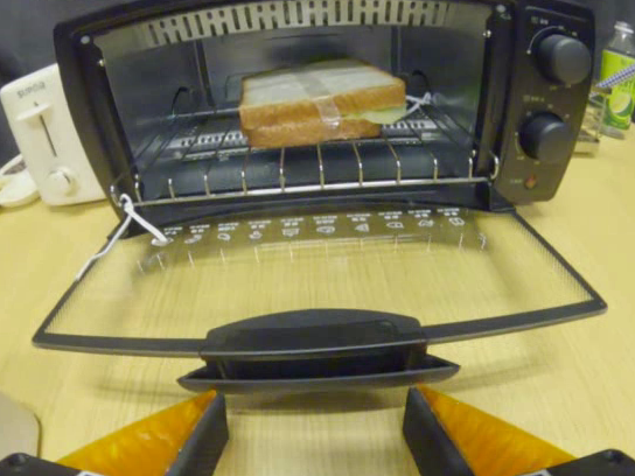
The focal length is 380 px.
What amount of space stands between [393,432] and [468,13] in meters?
0.251

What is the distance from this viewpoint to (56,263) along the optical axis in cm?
26.6

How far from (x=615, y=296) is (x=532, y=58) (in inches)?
6.86

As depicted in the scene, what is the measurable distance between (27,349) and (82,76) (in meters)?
0.205

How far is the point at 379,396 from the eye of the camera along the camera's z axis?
159mm

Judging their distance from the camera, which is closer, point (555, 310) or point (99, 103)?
point (555, 310)

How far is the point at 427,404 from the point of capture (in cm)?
12.4

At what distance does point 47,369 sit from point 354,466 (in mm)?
189

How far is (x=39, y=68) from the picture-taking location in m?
0.502

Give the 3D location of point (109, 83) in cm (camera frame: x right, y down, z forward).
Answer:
(-13.4, -11.8, 20.3)

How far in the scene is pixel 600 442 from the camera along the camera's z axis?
0.373ft

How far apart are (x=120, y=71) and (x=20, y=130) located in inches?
6.38

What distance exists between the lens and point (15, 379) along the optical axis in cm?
16.8

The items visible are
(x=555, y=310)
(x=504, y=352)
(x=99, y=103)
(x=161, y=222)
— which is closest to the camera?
(x=555, y=310)

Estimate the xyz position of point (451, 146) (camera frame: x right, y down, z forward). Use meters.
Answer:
(0.094, -0.075, 0.253)

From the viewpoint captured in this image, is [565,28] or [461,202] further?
[461,202]

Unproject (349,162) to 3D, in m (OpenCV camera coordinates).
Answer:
(0.021, -0.058, 0.252)

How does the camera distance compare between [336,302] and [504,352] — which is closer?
[504,352]

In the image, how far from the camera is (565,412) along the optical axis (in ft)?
0.436

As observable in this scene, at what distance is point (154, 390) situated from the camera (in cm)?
17.1

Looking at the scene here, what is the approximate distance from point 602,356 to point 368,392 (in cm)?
13.2

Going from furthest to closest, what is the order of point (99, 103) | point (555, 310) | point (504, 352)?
point (99, 103) > point (504, 352) > point (555, 310)

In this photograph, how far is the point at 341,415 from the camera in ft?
0.496
